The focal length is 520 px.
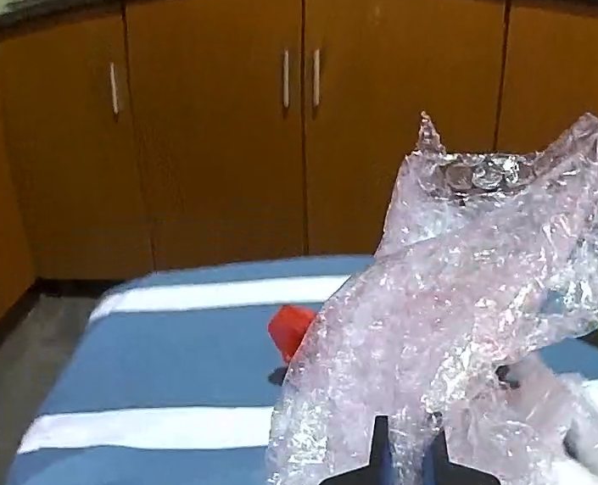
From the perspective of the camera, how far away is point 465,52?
0.901m

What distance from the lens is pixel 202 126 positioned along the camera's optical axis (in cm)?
105.4

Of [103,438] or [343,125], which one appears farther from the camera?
[343,125]

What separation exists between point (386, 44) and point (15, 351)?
43.61 inches

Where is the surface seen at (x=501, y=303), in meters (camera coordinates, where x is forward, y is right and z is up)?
(0.119, 0.049, -0.014)

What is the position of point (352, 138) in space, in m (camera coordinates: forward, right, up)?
(1.013, 0.100, 0.205)

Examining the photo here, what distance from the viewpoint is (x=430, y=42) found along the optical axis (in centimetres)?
90.4

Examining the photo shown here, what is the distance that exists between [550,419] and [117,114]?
3.489 feet

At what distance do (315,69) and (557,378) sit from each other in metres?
0.839

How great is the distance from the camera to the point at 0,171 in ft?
3.728

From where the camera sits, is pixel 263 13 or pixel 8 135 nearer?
pixel 263 13

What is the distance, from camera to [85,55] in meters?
1.024

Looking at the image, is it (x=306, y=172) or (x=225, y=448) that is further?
(x=306, y=172)

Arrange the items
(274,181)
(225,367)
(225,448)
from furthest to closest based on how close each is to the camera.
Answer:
(274,181)
(225,367)
(225,448)

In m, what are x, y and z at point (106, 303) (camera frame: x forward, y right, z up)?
(0.387, -0.152, -0.043)

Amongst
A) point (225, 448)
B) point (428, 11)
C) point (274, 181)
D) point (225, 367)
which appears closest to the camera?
point (225, 448)

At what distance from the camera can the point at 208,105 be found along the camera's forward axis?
1.031m

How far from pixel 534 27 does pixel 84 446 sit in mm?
959

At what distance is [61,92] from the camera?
1069 millimetres

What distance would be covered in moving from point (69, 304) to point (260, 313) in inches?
45.85

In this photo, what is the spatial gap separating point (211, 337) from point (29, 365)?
1.018 metres

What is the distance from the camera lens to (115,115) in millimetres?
1073

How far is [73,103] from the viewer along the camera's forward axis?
3.531 feet
